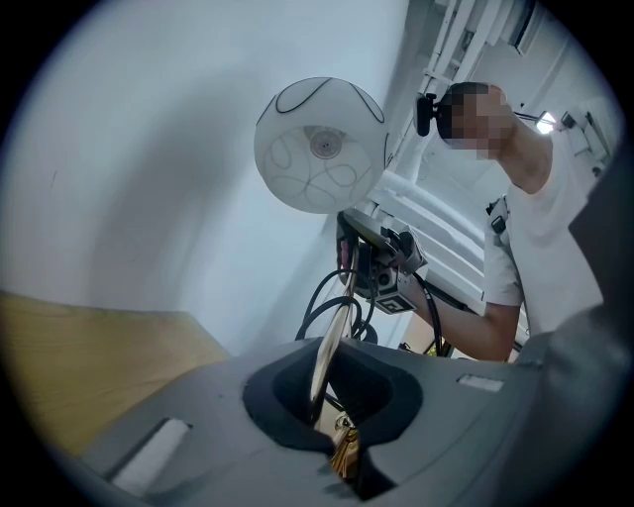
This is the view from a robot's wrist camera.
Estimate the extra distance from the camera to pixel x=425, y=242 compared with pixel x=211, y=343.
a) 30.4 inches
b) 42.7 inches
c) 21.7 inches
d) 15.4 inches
b) 42.7 inches

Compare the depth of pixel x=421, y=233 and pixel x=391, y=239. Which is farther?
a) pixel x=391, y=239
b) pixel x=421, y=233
b) pixel x=421, y=233

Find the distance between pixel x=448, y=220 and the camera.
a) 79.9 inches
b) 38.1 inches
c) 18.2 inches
b) 38.1 inches

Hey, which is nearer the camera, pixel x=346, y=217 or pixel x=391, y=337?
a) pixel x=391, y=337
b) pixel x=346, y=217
b) pixel x=346, y=217

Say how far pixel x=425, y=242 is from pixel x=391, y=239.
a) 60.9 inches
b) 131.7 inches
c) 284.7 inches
a) 60.9 inches

